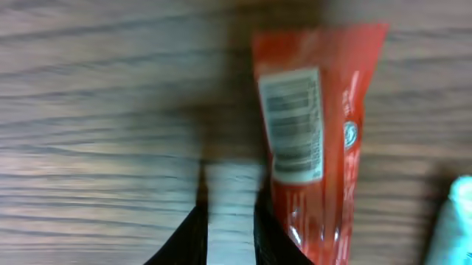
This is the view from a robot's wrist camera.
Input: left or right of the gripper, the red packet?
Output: right
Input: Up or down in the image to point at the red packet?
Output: up
